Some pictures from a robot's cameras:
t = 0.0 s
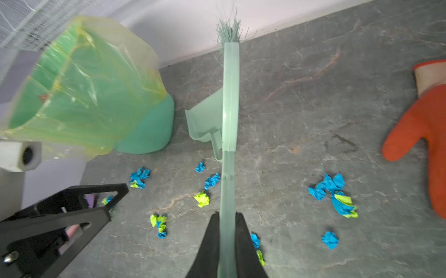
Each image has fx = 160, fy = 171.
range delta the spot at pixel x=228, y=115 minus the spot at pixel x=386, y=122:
-0.164 m
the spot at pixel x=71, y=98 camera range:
0.250 m
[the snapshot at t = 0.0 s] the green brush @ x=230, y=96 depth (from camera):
0.094 m
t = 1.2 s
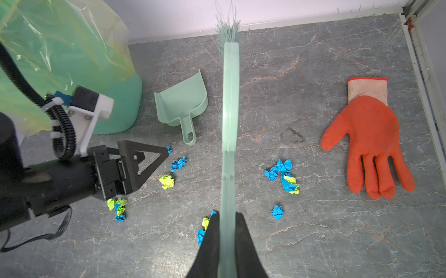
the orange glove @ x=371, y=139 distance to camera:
0.279 m
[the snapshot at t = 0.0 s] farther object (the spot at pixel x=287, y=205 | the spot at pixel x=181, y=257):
the spot at pixel x=181, y=257
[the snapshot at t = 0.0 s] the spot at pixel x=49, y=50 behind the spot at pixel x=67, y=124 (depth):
0.099 m
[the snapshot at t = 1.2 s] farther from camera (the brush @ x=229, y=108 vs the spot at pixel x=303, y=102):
the spot at pixel x=303, y=102
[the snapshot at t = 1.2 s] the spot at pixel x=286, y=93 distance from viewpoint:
0.367 m
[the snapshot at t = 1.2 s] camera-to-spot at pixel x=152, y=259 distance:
0.327 m
